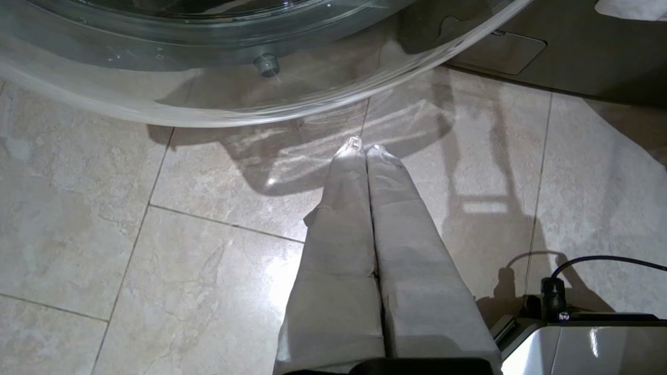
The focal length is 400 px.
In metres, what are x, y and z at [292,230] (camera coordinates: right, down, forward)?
(-0.073, 0.077, 0.714)

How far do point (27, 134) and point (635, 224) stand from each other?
1128 mm

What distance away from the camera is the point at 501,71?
2.436 ft

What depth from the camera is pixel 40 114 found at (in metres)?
0.746

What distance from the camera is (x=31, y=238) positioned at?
2.309 feet

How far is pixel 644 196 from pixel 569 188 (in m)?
0.140

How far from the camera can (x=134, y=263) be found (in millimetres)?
698

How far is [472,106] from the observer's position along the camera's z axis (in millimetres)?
769

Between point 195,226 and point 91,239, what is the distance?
0.186 metres

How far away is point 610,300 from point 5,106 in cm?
115.4

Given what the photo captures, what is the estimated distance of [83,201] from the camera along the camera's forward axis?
718 mm

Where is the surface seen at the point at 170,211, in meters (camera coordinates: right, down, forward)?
(-0.292, 0.042, 0.717)

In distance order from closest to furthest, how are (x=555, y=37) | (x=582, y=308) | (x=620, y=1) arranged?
(x=620, y=1), (x=555, y=37), (x=582, y=308)

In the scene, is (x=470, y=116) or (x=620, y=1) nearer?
(x=620, y=1)

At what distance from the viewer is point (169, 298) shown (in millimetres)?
688

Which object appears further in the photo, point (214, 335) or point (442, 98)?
point (442, 98)

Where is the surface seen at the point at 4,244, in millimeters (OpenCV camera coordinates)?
(-585, 101, 701)

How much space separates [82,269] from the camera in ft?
2.280

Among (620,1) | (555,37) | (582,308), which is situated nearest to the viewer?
(620,1)

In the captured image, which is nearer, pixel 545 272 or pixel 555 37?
pixel 555 37

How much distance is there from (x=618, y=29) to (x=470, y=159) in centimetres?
29.1

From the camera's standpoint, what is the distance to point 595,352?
437mm

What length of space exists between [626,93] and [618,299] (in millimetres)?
370
